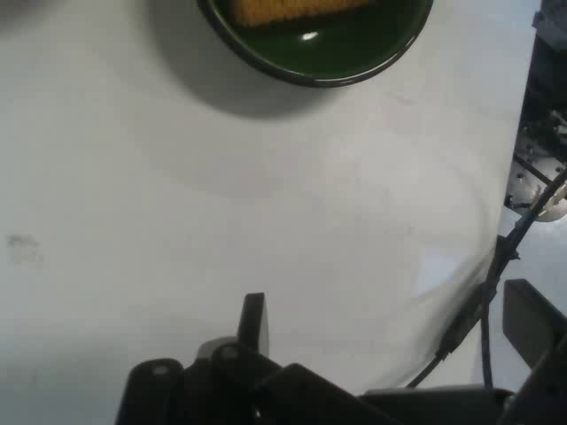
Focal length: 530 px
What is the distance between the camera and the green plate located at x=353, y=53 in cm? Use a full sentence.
From the viewpoint of this photo, the green plate located at x=353, y=53 is 36.9 centimetres away.
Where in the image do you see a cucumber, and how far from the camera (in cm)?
I'd need a view that shows the cucumber, and this one doesn't.
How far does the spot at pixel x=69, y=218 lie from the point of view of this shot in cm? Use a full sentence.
In camera coordinates, the spot at pixel x=69, y=218 has a depth of 34.4 centimetres.
